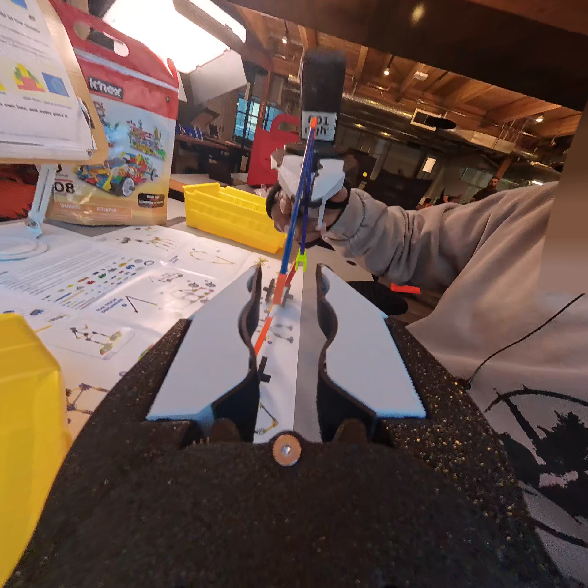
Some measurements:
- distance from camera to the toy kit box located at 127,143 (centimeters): 52.1
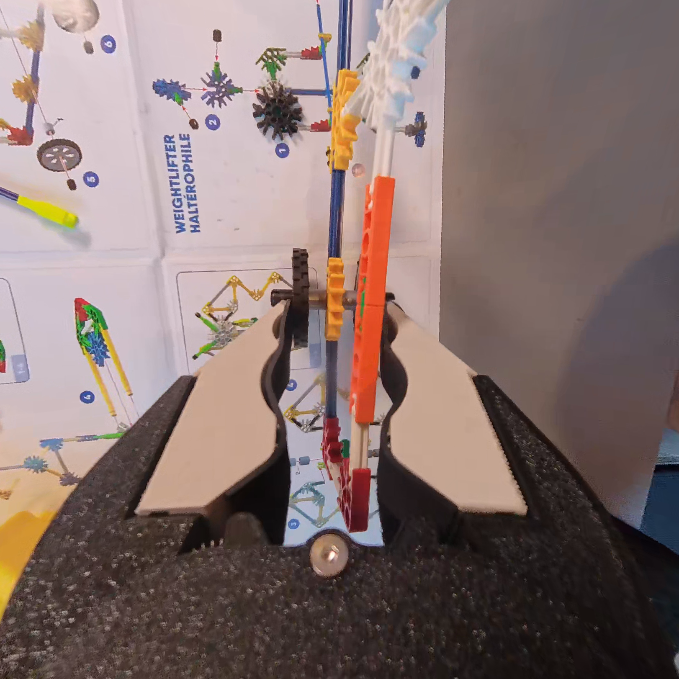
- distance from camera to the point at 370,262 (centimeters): 10.1
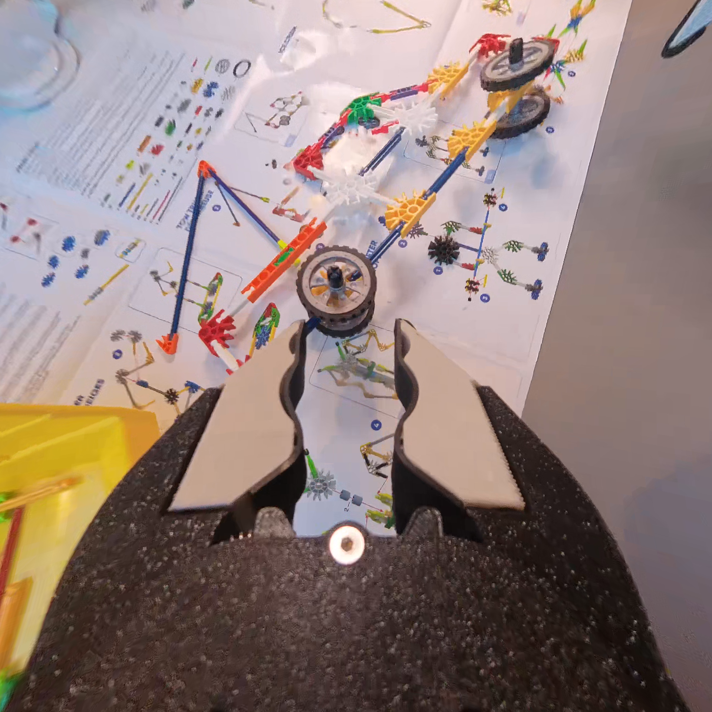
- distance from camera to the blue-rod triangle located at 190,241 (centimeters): 22.2
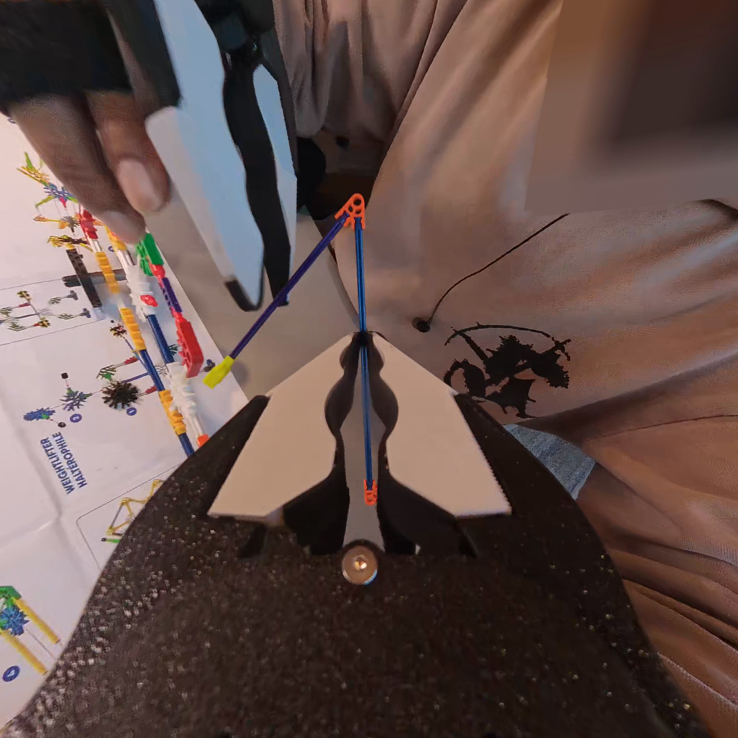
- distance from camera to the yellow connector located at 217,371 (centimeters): 19.4
